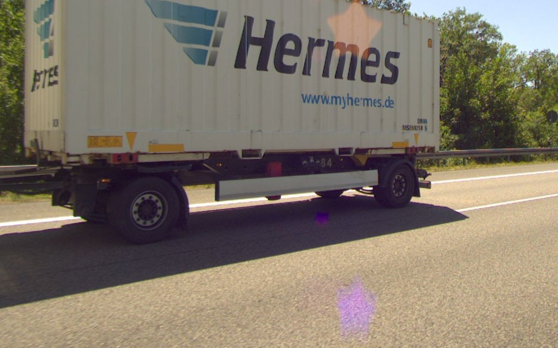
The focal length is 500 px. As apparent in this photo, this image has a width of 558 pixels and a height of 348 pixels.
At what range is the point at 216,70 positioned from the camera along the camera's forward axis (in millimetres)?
7303

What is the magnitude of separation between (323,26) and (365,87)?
1.42m

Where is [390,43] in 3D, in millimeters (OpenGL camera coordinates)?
(2173, 2460, -9425)

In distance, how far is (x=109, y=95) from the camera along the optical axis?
21.9 feet

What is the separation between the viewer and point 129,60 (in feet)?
21.5

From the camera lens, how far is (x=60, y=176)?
781 cm

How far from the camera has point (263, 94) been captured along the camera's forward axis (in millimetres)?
7794

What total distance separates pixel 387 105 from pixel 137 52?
4.86 meters

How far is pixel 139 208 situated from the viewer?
748cm

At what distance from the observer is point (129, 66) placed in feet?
21.5

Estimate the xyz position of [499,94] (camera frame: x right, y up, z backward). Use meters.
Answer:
(13.42, 4.64, -29.16)

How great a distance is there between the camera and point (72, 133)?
8227 mm

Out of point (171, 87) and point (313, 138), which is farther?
point (313, 138)

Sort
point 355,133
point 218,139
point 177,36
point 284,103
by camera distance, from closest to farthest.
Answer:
point 177,36 → point 218,139 → point 284,103 → point 355,133

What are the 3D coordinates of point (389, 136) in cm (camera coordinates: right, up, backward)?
(215, 71, -951)

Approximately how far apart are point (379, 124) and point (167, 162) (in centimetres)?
426

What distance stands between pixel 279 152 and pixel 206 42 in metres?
2.65

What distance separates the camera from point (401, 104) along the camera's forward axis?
31.8 ft

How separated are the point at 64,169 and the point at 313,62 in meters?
4.23

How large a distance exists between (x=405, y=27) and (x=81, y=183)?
651 cm

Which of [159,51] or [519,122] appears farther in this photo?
[519,122]

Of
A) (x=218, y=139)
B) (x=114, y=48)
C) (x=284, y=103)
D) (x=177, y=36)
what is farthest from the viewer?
(x=284, y=103)
